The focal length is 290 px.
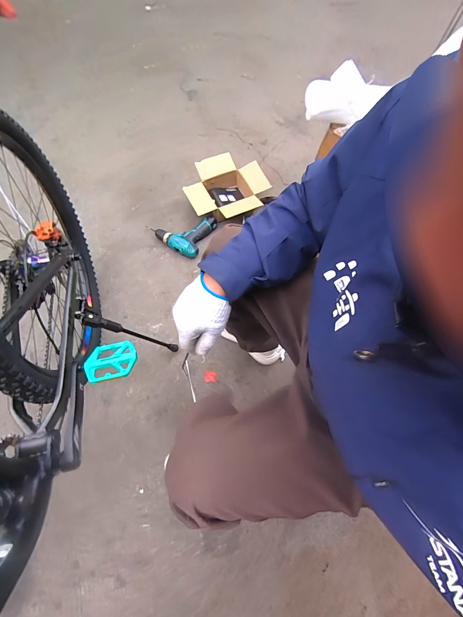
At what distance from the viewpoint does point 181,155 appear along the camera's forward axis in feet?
4.028

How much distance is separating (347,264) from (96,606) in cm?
95.4

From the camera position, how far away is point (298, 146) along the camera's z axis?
1.254 meters

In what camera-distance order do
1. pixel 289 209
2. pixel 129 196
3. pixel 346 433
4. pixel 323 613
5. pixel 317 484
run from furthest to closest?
pixel 129 196 > pixel 323 613 > pixel 289 209 > pixel 317 484 > pixel 346 433

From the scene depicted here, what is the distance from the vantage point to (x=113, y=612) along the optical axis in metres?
0.676

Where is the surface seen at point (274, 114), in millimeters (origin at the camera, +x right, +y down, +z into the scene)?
(199, -892, 1310)

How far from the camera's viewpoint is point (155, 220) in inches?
45.12

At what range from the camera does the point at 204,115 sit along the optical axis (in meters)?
1.314

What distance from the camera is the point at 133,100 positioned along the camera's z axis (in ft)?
4.440

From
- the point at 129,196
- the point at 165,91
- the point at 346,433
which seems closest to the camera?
the point at 346,433

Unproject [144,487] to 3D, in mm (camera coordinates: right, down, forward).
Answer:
(-241, 495, 787)

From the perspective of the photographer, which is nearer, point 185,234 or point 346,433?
point 346,433

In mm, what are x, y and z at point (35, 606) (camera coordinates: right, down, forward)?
(-465, 705, 676)

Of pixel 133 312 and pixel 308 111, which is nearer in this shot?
pixel 308 111

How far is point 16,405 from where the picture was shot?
55.5 centimetres

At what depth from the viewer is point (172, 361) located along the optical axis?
92.3cm

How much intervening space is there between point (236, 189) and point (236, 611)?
1.328m

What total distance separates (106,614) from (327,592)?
537mm

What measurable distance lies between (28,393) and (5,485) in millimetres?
156

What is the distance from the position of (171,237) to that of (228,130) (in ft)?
2.048

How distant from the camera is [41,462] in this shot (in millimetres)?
507

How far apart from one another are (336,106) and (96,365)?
2.956 ft

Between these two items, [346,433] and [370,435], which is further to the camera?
[346,433]
